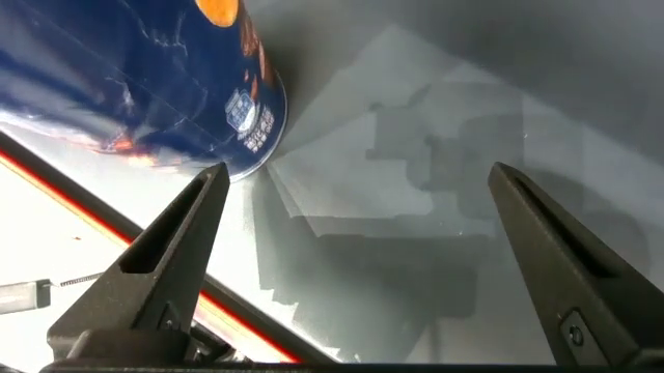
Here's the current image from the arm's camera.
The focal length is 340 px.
[request] Which has more distance from the camera: the spot at pixel (496, 245) or the can @ (145, 83)?
[reply] the spot at pixel (496, 245)
[request] Which has more distance from the camera: the spot at pixel (219, 140) or the spot at pixel (186, 27)?
[reply] the spot at pixel (219, 140)
[request] Which has more distance from the camera: the spot at pixel (218, 287) or the spot at pixel (142, 304)?
[reply] the spot at pixel (218, 287)
[request] Which has more distance from the camera: the spot at pixel (146, 315) or the spot at pixel (569, 74)?
[reply] the spot at pixel (569, 74)
